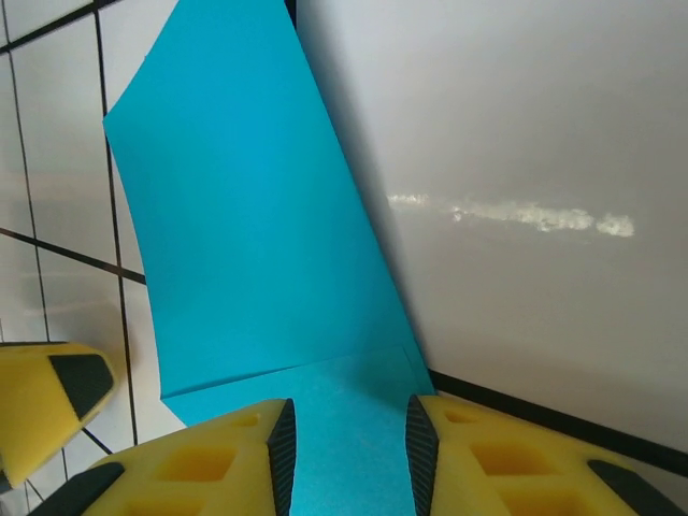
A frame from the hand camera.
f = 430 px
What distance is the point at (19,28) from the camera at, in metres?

0.201

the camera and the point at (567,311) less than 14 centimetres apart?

yes

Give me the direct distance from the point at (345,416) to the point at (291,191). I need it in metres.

0.056

